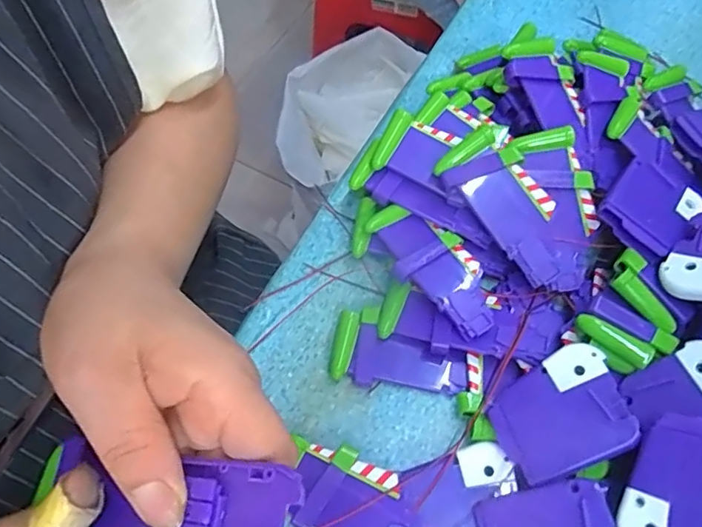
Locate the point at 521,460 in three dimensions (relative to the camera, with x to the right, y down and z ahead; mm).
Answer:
(82, 94, 251)

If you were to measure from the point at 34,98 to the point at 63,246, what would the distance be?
0.063m

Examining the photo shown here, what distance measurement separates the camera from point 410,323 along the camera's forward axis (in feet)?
0.983

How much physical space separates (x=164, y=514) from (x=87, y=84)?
0.604ft

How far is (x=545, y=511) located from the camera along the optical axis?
0.236 meters

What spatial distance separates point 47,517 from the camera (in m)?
0.186

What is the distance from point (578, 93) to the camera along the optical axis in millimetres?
327

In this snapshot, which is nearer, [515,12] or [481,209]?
[481,209]

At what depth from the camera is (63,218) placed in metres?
0.244

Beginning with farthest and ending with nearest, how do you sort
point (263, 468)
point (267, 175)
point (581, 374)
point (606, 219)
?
point (267, 175) > point (606, 219) > point (581, 374) > point (263, 468)

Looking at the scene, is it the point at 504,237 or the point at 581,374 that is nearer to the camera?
the point at 581,374

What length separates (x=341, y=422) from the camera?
29.0 centimetres

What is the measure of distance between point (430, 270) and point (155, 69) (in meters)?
0.179

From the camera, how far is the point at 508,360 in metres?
0.279

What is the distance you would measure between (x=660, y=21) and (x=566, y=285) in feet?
0.866

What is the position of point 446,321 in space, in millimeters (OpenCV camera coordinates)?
(52, 31, 287)

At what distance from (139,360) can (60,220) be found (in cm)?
8.9

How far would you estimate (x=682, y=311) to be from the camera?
0.849 ft

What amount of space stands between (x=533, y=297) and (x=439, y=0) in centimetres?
58.9

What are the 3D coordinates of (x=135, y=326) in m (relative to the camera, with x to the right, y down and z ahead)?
(-0.075, 0.022, 0.193)

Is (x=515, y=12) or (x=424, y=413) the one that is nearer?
(x=424, y=413)

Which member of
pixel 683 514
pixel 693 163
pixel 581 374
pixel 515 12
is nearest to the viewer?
pixel 683 514

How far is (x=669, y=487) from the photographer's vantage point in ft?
0.714
